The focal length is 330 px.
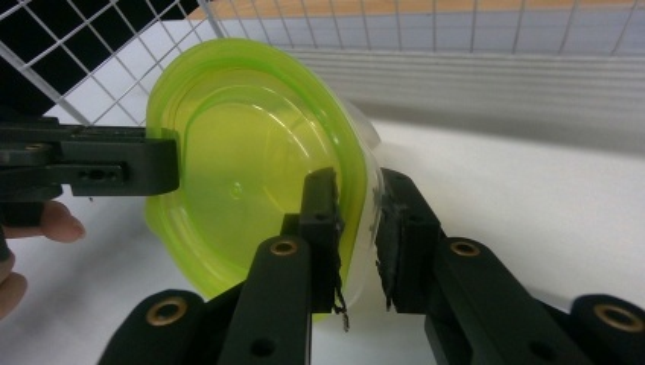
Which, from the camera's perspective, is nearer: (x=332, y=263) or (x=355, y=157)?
(x=332, y=263)

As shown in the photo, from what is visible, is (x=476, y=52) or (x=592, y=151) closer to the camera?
(x=592, y=151)

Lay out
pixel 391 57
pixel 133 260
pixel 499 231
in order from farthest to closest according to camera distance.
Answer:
pixel 391 57 → pixel 133 260 → pixel 499 231

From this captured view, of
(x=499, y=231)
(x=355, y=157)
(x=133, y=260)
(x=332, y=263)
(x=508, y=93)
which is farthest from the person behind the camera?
(x=133, y=260)

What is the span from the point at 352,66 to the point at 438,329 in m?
0.223

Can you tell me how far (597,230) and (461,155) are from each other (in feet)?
0.219

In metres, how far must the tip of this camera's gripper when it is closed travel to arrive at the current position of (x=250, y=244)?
0.051

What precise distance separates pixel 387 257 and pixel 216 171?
0.275ft

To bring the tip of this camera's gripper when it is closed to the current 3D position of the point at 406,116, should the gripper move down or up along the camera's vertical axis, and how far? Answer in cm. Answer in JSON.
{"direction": "up", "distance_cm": 4.8}

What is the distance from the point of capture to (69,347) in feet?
0.621

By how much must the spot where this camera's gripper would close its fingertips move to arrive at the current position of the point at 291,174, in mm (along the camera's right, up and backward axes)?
(-20, 9, -10)

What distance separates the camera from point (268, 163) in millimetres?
126

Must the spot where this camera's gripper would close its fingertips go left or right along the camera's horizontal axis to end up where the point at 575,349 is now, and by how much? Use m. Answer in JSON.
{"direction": "right", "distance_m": 0.026}

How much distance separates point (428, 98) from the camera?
21.2 centimetres

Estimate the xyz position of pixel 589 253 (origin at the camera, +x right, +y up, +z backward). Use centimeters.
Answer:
(10.9, -2.9, -13.3)

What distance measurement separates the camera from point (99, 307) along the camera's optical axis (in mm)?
201

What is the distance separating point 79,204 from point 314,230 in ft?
0.902

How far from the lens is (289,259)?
0.221ft

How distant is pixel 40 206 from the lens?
164mm

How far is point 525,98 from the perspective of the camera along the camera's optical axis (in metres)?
0.190

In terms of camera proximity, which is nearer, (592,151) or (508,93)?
(592,151)

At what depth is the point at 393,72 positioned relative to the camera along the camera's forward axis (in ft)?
0.781

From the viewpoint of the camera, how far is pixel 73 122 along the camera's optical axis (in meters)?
0.359

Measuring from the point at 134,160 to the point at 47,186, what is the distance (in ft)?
0.148

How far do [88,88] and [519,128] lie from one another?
46.0cm

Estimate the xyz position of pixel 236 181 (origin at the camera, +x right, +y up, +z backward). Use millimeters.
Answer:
(-35, 0, -135)

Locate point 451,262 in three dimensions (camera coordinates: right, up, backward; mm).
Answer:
(26, -16, -66)
